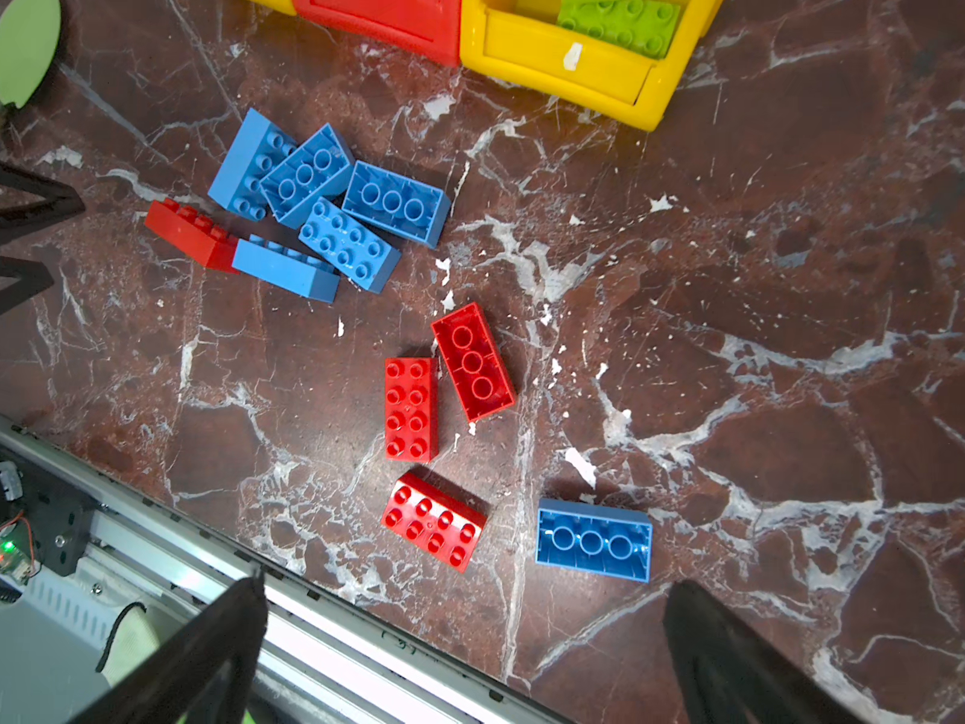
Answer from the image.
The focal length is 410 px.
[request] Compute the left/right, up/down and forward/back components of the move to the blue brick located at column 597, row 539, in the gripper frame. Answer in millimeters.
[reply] Using the gripper's own axes, the move from the fingertips to the blue brick located at column 597, row 539 is 85 mm right, 111 mm down and 113 mm forward.
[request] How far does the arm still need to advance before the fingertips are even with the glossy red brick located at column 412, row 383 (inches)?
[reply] Something like 6.8 in.
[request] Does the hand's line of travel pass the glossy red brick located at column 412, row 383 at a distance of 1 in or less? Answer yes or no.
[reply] no
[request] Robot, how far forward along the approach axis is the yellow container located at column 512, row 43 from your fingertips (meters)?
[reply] 0.213 m or so.
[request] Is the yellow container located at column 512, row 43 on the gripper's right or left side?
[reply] Easy: right.
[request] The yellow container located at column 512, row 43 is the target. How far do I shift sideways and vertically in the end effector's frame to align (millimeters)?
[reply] The gripper should go 33 mm right and 134 mm up.
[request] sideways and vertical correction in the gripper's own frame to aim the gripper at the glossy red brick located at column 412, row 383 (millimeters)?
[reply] To center the glossy red brick located at column 412, row 383 on the tool axis, the gripper moves 28 mm left and 44 mm down.
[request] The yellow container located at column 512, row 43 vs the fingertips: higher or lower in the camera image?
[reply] The yellow container located at column 512, row 43 is higher in the camera image.
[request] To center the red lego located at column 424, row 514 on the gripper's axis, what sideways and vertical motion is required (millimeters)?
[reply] Aligning the claw with the red lego located at column 424, row 514 in the gripper's frame takes 20 mm left and 113 mm down.
